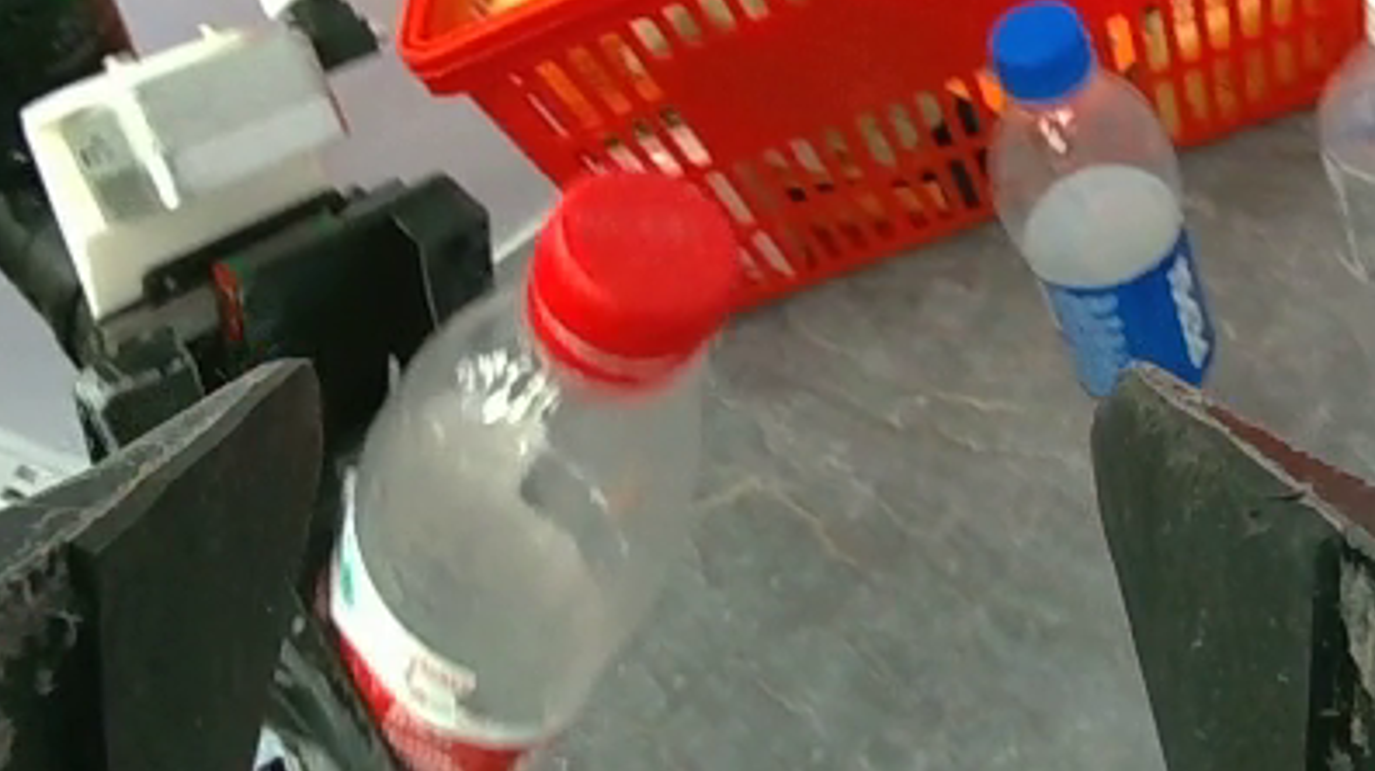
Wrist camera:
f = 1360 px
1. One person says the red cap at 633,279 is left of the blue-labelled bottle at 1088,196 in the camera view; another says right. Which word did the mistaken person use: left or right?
Right
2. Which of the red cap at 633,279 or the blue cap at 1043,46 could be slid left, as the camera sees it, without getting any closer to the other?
The red cap
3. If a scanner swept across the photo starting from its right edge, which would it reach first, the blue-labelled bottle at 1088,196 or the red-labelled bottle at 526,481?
The blue-labelled bottle
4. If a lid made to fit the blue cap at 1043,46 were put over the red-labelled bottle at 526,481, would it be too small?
Yes
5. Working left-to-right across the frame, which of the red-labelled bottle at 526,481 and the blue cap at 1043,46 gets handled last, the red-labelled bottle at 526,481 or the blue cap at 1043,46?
The blue cap
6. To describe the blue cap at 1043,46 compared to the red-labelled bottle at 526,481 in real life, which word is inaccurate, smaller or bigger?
Bigger
